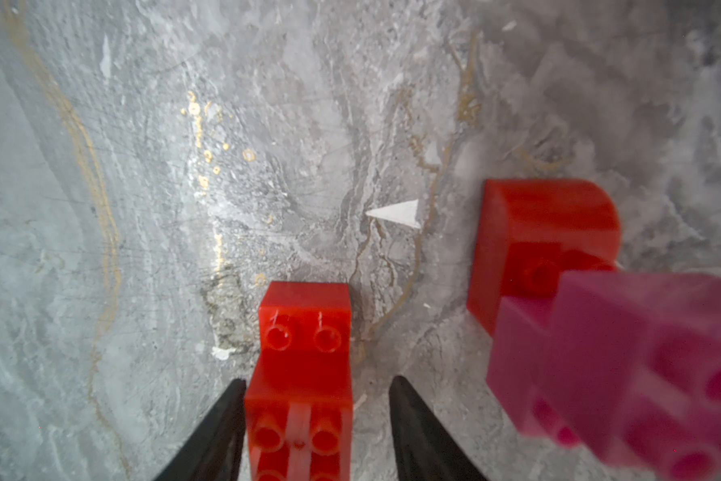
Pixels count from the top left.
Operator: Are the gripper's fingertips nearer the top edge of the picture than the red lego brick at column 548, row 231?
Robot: no
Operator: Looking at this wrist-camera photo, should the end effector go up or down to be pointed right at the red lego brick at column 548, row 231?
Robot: up
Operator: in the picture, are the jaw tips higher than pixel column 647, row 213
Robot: no
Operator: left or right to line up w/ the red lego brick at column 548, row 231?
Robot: right
